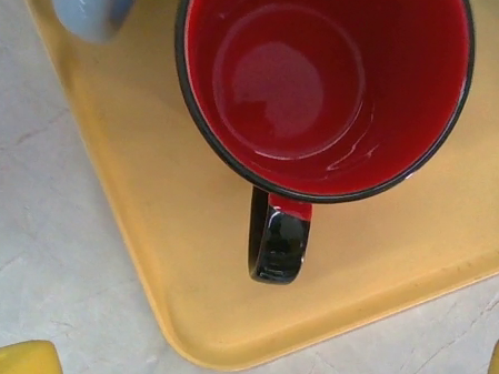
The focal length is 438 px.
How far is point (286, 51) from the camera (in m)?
0.20
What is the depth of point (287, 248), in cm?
13.8
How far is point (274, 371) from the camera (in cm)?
23.1
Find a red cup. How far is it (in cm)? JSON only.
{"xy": [327, 56], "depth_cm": 19.9}
